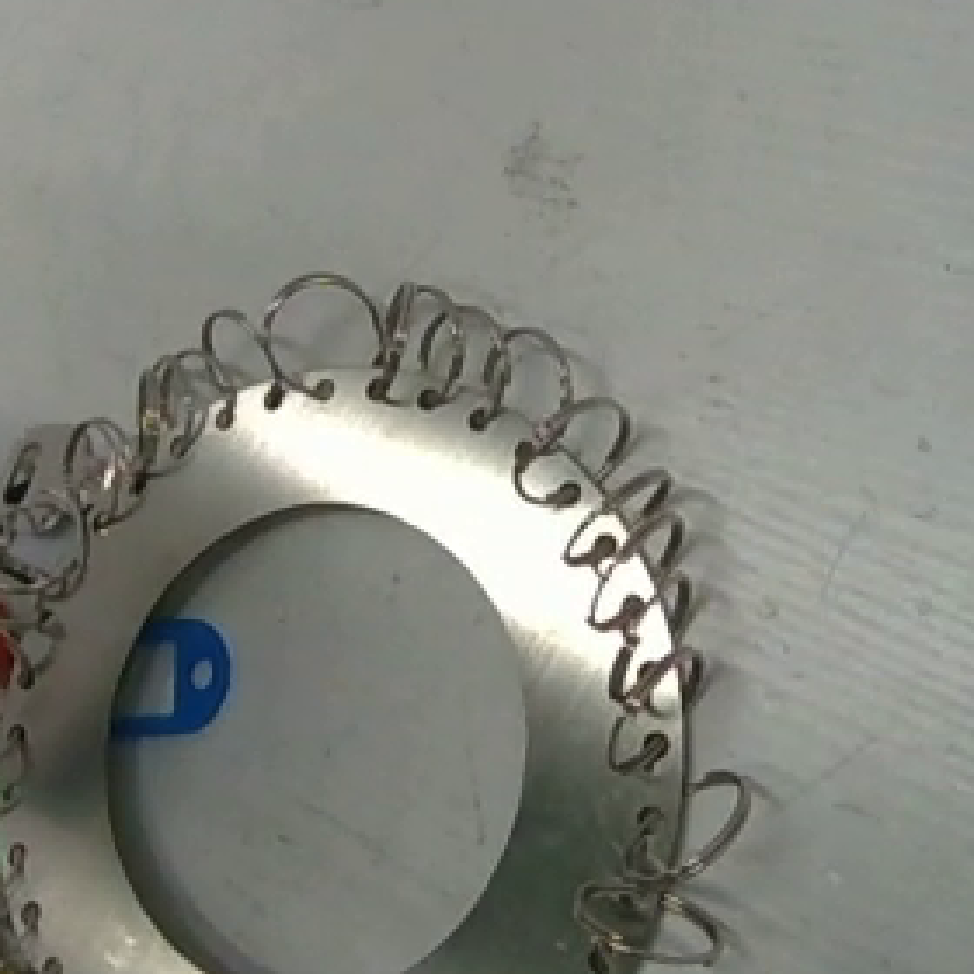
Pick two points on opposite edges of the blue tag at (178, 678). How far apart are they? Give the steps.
Physical size ≈ 2.2 cm
Edge pixels: (163, 734), (195, 620)
Size in the image = √((195 − 163)² + (734 − 620)²) = 118 px
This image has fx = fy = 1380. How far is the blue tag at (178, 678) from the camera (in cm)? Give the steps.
Distance from the camera = focal length × physical size ÷ size in the image = 1380 × 2.2 ÷ 118 = 25.7 cm
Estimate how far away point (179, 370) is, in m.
0.28
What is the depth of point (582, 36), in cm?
24.8
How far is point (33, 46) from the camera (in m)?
0.32
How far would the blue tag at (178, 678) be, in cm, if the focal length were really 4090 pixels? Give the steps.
Distance from the camera = focal length × physical size ÷ size in the image = 4090 × 2.2 ÷ 118 = 76.3 cm
